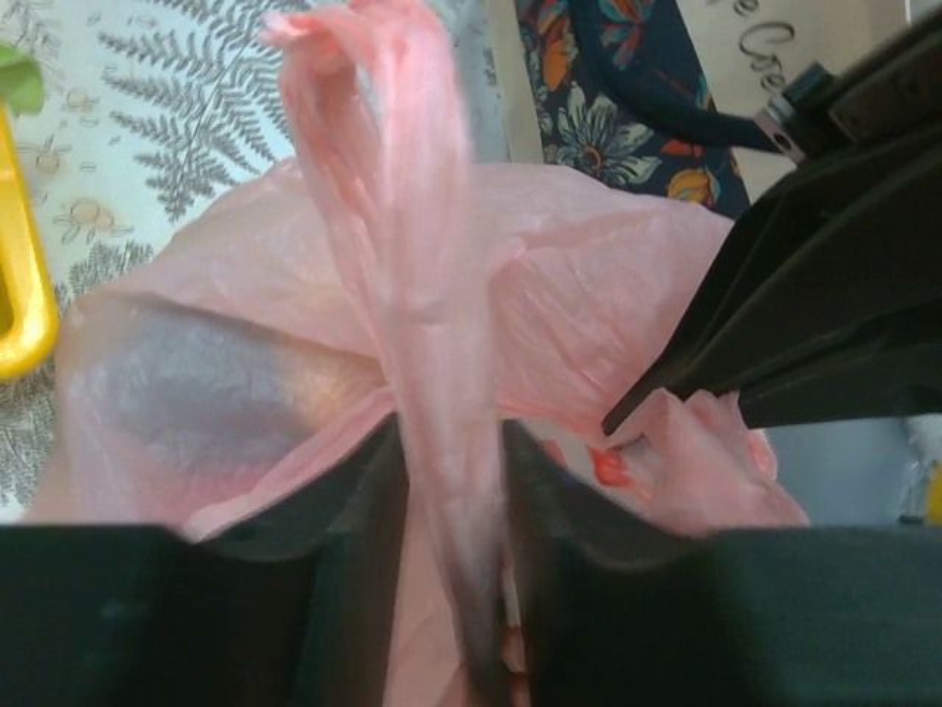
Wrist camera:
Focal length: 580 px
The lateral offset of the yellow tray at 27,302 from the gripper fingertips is 13.8 cm left.
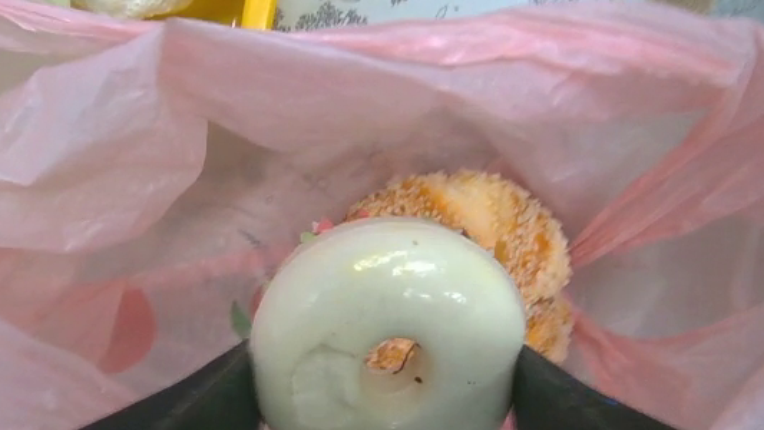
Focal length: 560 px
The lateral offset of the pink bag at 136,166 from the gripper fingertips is 6.0 cm left.
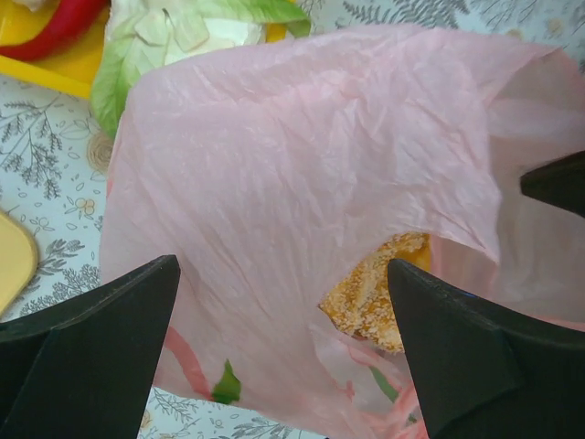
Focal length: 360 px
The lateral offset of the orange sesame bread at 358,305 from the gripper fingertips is 5.4 cm right.
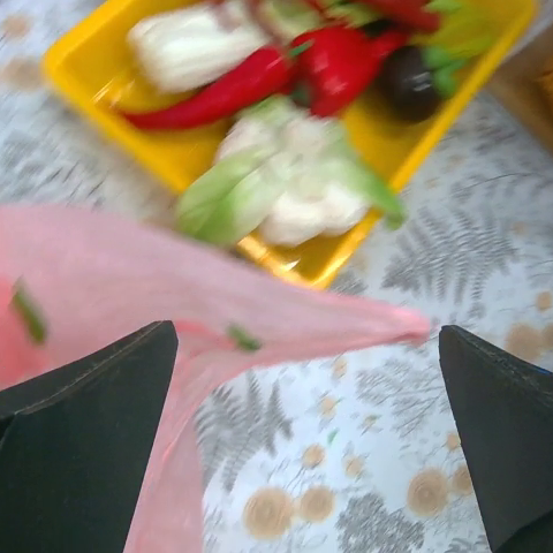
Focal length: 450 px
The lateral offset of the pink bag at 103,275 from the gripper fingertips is 10.8 cm left.
